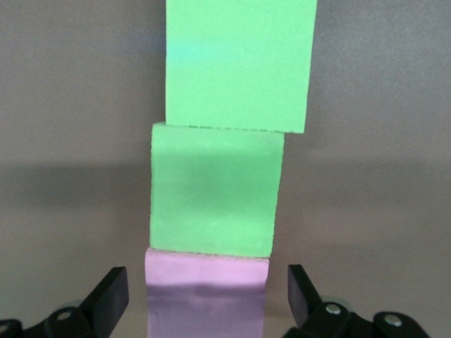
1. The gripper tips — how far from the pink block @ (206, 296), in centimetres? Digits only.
2.0
